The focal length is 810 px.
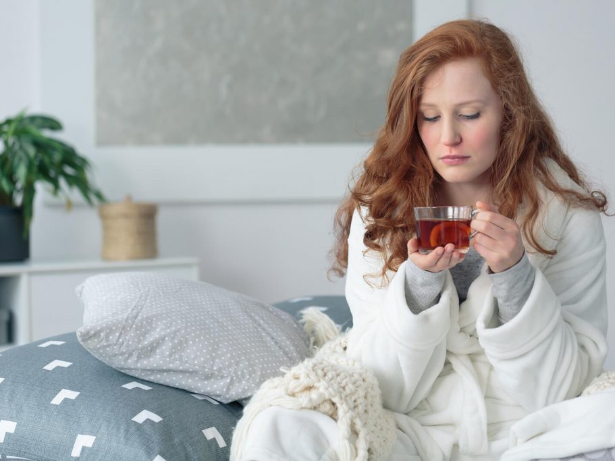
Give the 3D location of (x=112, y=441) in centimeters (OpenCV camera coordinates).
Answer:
(-34, 36, 139)

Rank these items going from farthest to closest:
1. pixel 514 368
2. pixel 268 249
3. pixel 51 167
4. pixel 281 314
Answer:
pixel 268 249
pixel 51 167
pixel 281 314
pixel 514 368

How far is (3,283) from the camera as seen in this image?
3.10 metres

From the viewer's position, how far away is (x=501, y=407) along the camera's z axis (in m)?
1.48

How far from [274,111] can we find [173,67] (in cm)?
46

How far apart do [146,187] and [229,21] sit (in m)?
0.79

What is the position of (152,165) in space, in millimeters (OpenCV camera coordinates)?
(-655, -276, 3402)

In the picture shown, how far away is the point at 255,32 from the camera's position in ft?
11.3

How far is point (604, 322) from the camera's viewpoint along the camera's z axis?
1562mm

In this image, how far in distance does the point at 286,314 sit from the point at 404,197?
1.43ft

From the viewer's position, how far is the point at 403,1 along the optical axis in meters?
3.56

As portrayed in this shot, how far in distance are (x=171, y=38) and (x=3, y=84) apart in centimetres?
71

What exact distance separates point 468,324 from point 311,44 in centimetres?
225

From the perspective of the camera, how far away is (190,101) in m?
3.43

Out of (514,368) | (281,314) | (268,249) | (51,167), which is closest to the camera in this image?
(514,368)

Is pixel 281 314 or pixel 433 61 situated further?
pixel 281 314

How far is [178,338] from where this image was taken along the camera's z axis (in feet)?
5.27

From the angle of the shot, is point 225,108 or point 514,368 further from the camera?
point 225,108

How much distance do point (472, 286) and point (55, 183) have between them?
1974mm

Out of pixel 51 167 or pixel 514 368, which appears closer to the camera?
pixel 514 368

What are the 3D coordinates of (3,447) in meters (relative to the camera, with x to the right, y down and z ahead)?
(-0.57, 0.41, 1.52)

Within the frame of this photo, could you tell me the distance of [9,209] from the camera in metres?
2.99

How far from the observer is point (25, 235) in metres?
3.01
